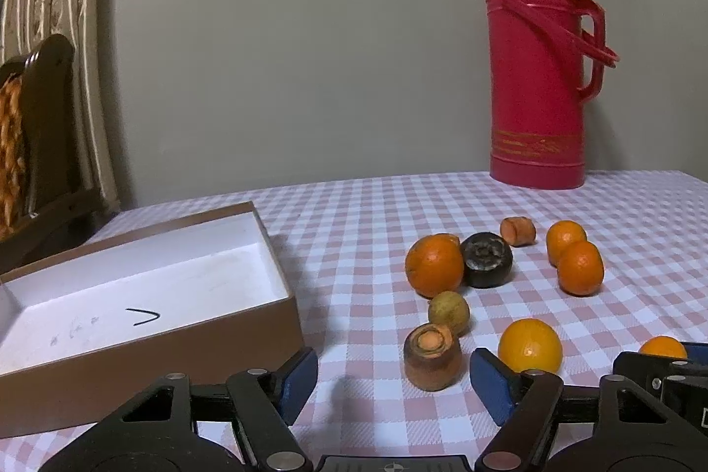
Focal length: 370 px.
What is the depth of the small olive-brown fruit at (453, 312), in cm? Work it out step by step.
Actual span: about 2.6 cm
Opposite edges: (431, 300), (470, 323)
Span in the image = sqrt((470 - 431)^2 + (323 - 300)^2) = 45 px
Depth = focal length * actual span / span in the image = 370 * 2.6 / 45 = 21.4 cm
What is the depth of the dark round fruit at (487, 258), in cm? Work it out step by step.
Actual span: about 4.1 cm
Opposite edges: (484, 232), (491, 288)
Span in the image = sqrt((491 - 484)^2 + (288 - 232)^2) = 56 px
Depth = focal length * actual span / span in the image = 370 * 4.1 / 56 = 27.1 cm
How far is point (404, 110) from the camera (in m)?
0.555
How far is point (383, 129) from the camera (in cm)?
56.7
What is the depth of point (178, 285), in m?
0.280
